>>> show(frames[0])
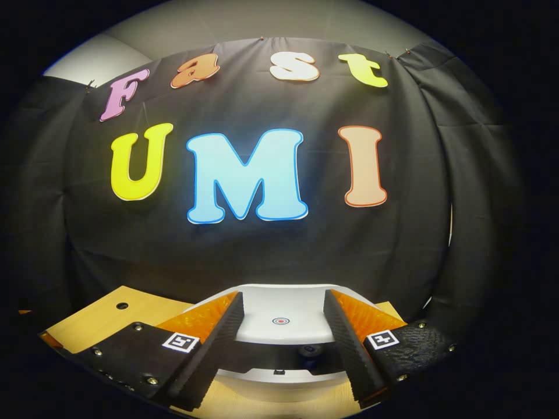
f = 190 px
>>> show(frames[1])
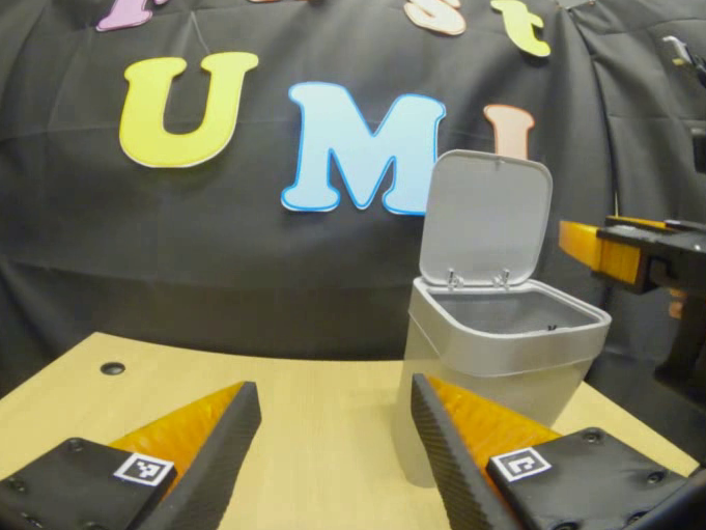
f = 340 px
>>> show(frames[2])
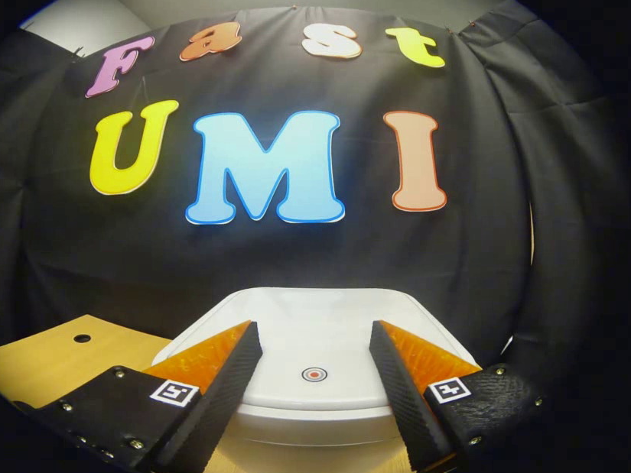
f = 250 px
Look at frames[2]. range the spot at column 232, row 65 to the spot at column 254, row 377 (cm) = 74
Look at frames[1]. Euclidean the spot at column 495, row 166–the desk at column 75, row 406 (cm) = 89
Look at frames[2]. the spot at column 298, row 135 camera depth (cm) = 48
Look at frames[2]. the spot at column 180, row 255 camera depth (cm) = 48
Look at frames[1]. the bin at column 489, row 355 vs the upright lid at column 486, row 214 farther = upright lid
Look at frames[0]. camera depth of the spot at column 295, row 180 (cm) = 49
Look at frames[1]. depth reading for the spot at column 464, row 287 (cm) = 51
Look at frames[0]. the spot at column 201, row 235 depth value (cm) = 50
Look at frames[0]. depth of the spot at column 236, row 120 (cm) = 48
